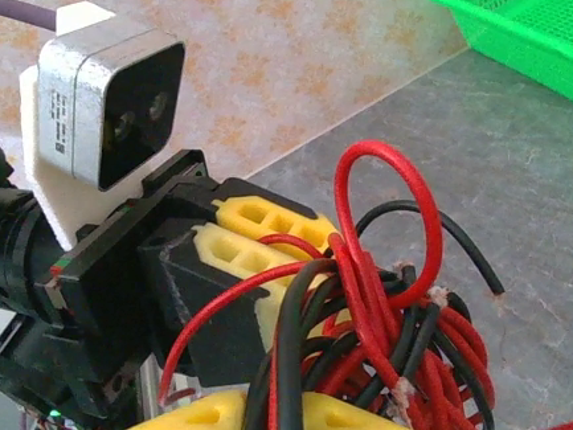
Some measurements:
What distance separates the spot at <31, 125> from the camera in metres? A rough figure will do. 0.16 meters
Taking 0.05 meters as the threshold, is the spot at <291, 311> beyond it from the camera? yes
How far away does the spot at <481, 50> sit from the point where this was shot in metres? A rough figure will do. 0.64 meters
How much distance lies between the spot at <529, 107> and the spot at <463, 164>, point to point in metres? A rough figure will do. 0.10 meters
i need the depth for the spot at <463, 164>
(in metres) A rough figure will do. 0.54 meters
What's the camera's distance to the spot at <36, 114> in metres? A rough figure will do. 0.15 meters
How far does the camera sit from the spot at <529, 107> in metres? A rough figure will do. 0.55 meters
Estimate, in the real 3D scene, the distance from the spot at <291, 311> to the spot at <220, 383>. (in metres) A rough figure will do. 0.10 meters
